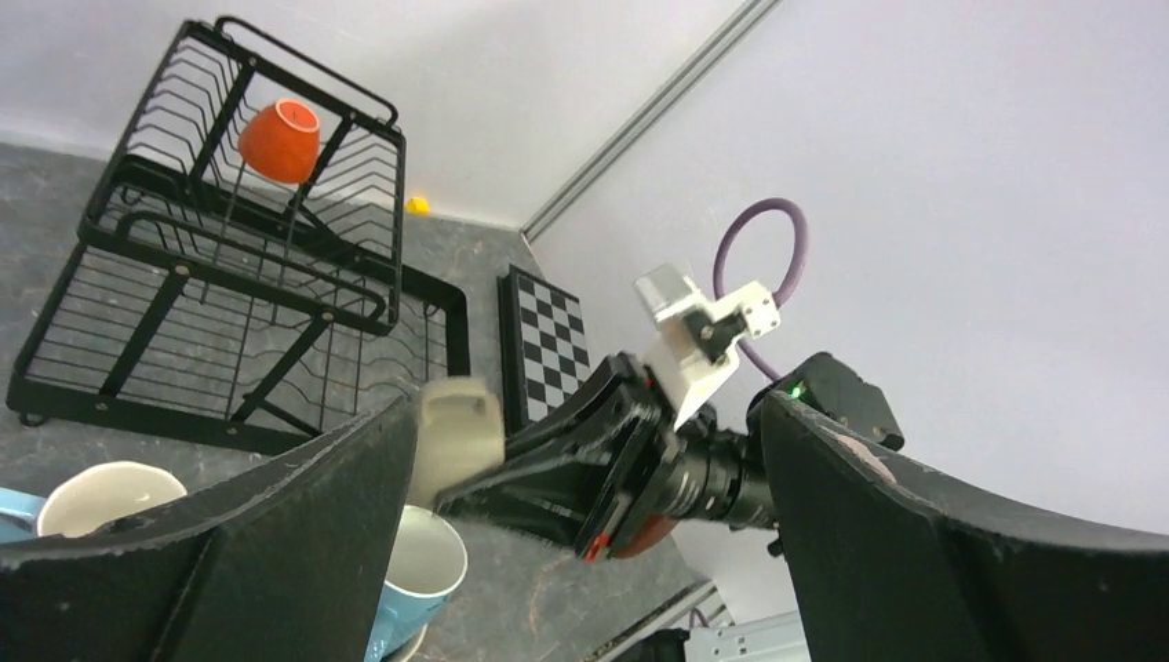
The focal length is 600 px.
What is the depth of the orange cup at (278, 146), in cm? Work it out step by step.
Physical size ≈ 7.2 cm
Endpoints: (268, 176), (294, 99)
Apparent size = √((294 − 268)² + (176 − 99)²) = 81 px
Distance = focal length × physical size ÷ apparent size = 600 × 7.2 ÷ 81 = 53.3 cm
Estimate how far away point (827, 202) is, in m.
0.865
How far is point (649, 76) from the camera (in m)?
0.976
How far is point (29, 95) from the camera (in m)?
0.594
